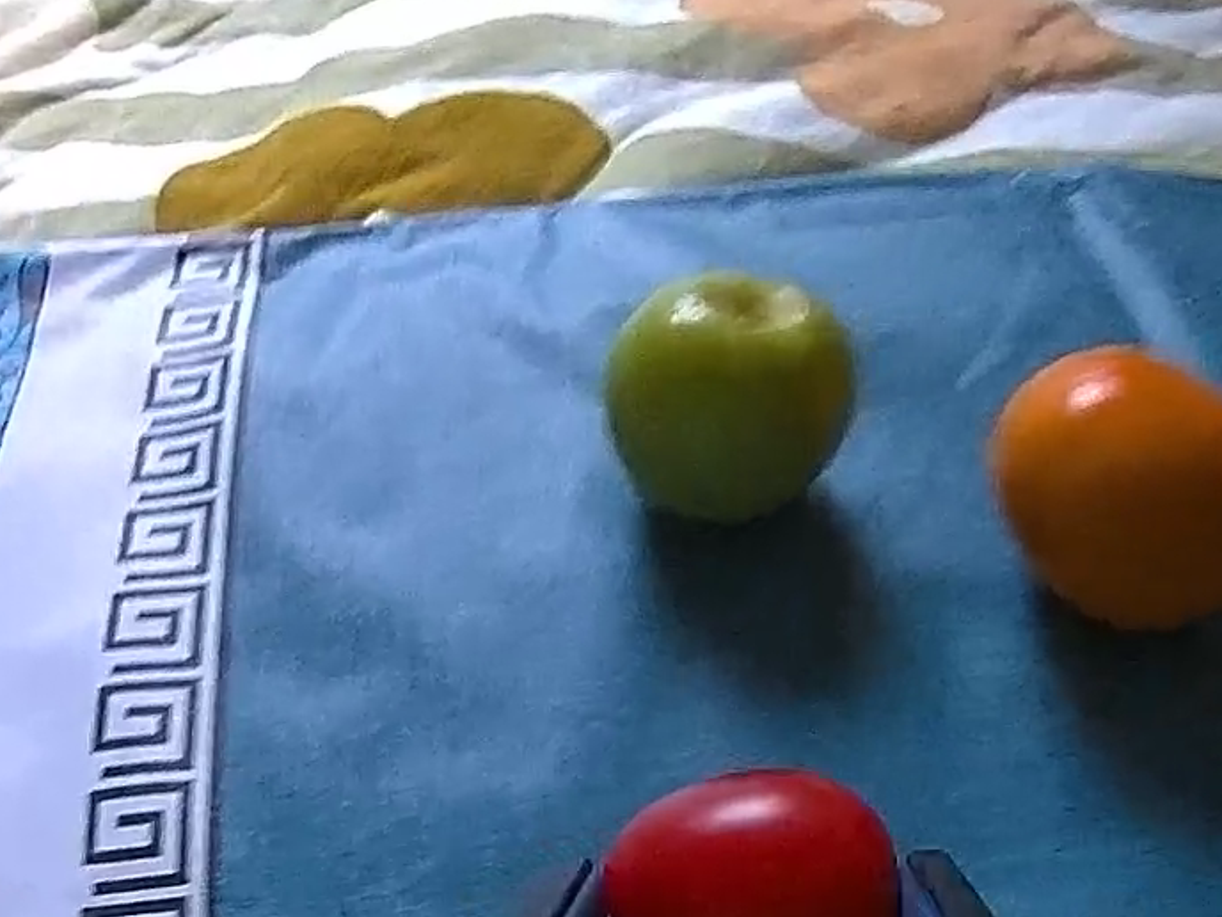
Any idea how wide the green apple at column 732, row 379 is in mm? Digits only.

50

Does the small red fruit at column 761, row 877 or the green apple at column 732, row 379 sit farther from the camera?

green apple

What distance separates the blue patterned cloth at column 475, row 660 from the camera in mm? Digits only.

259

